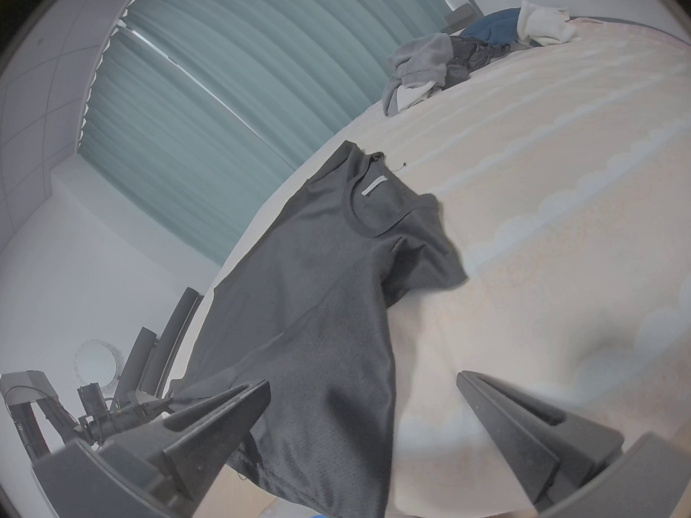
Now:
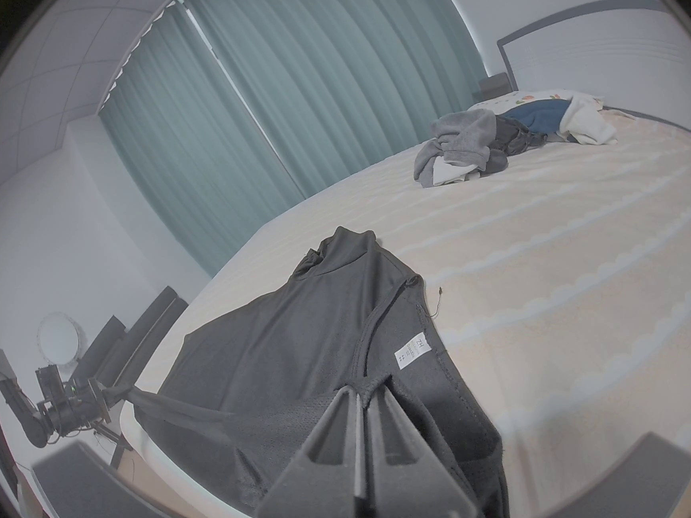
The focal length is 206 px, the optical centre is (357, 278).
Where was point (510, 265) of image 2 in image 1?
[463, 142]
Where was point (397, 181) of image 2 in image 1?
[371, 122]
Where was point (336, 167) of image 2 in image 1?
[320, 132]
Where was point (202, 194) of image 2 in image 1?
[198, 194]
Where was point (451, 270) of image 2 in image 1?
[410, 164]
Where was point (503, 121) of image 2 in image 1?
[459, 40]
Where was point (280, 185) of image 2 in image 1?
[269, 165]
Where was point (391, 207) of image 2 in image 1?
[364, 143]
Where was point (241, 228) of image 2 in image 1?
[243, 216]
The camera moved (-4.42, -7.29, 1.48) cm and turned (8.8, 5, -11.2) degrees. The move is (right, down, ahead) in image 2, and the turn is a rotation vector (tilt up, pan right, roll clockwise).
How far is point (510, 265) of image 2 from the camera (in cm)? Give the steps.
Match in image 1: (463, 142)
Lens distortion: too large to triangulate
Estimated depth ≈ 18.1 cm
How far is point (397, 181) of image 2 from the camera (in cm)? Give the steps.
Match in image 1: (371, 122)
Lens distortion: too large to triangulate
Estimated depth ≈ 58.9 cm
